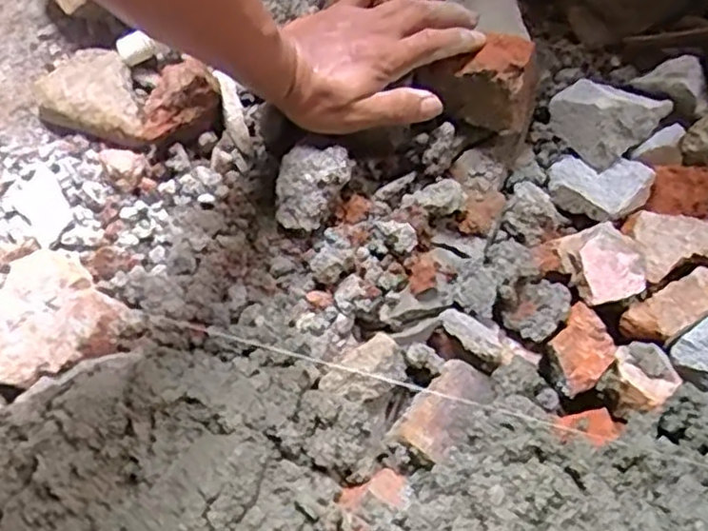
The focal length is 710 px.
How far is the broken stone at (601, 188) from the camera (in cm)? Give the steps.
Endpoints: (547, 186), (650, 192)
Actual span ≈ 7.6 cm
Span in pixels = √((650 - 547)² + (192 - 186)²) = 103 px
Depth = focal length × actual span / span in pixels = 710 × 7.6 / 103 = 52.4 cm
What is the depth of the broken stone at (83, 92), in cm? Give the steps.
Endpoints: (35, 97), (138, 98)
Actual span ≈ 7.7 cm
Span in pixels = √((138 - 35)² + (98 - 97)²) = 103 px
Depth = focal length × actual span / span in pixels = 710 × 7.7 / 103 = 53.1 cm
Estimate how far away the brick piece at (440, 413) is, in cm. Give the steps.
Endpoints: (478, 370), (411, 449)
Actual span ≈ 6.5 cm
Span in pixels = √((478 - 411)² + (449 - 370)²) = 104 px
Depth = focal length × actual span / span in pixels = 710 × 6.5 / 104 = 44.4 cm
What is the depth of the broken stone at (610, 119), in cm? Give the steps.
Endpoints: (665, 99), (598, 170)
Actual span ≈ 7.4 cm
Span in pixels = √((665 - 598)² + (170 - 99)²) = 98 px
Depth = focal length × actual span / span in pixels = 710 × 7.4 / 98 = 53.6 cm
